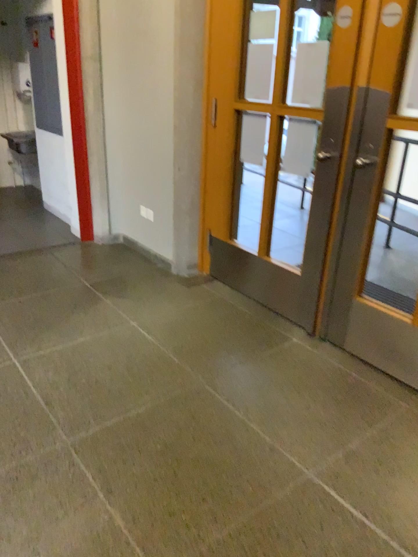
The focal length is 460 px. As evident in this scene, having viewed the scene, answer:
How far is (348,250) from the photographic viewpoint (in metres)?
2.36

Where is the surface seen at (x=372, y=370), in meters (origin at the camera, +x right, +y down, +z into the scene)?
(0.85, 0.50, 2.40)

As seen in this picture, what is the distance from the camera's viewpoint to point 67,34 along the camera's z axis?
3.47 meters

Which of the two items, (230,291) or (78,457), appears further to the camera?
(230,291)

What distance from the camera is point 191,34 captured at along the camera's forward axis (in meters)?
2.83

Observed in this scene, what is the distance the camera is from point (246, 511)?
1.59 metres

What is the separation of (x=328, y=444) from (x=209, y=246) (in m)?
1.77

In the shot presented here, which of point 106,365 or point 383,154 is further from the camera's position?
point 106,365

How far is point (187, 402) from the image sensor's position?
6.92 ft

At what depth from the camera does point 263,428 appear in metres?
1.97

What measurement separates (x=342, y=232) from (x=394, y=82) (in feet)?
2.40

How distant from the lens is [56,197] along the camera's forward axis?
4.64 meters

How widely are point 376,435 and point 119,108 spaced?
298cm

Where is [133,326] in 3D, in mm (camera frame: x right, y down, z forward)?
(-442, 317, 2719)

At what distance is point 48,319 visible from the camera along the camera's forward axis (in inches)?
108

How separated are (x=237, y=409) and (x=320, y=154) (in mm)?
1346

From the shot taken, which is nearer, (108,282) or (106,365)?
(106,365)

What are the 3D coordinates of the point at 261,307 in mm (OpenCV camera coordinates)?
(346, 224, 3018)

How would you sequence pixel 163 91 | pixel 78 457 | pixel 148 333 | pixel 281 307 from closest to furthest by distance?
pixel 78 457
pixel 148 333
pixel 281 307
pixel 163 91

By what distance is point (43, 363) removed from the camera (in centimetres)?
235

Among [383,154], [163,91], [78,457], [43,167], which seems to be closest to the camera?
[78,457]

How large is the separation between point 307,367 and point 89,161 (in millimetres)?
2444

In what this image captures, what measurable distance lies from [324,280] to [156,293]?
1.16 metres
